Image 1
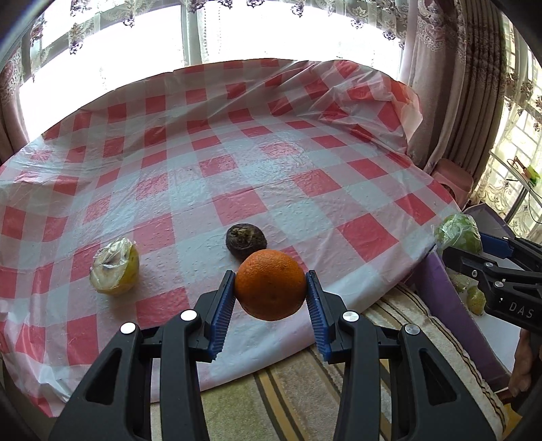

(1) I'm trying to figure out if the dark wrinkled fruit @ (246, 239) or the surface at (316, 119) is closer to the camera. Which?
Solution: dark wrinkled fruit @ (246, 239)
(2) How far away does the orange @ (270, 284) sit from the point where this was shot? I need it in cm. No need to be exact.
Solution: 10
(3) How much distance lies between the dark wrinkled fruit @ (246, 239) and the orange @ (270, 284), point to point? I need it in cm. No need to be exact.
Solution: 9
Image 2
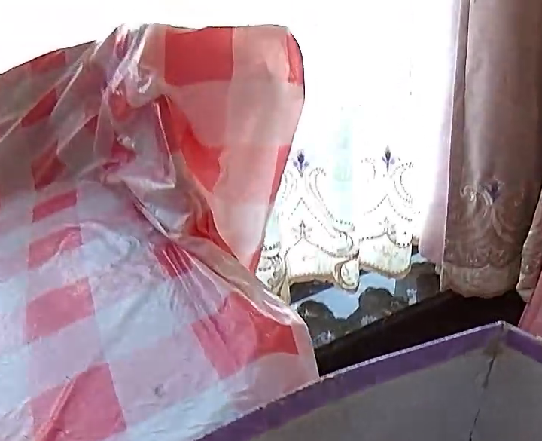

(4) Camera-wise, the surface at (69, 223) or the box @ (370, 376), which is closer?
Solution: box @ (370, 376)
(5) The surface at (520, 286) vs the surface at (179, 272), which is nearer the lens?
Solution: surface at (179, 272)
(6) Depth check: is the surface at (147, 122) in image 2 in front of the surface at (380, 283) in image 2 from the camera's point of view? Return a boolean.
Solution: True
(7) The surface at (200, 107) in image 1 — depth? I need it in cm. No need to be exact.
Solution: 46
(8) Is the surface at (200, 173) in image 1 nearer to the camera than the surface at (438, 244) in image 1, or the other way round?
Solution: surface at (438, 244) in image 1
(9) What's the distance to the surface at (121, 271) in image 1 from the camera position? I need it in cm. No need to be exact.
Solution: 15
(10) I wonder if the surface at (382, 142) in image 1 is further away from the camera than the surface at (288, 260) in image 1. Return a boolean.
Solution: True
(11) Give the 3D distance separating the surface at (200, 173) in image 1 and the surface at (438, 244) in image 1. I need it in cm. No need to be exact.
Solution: 32
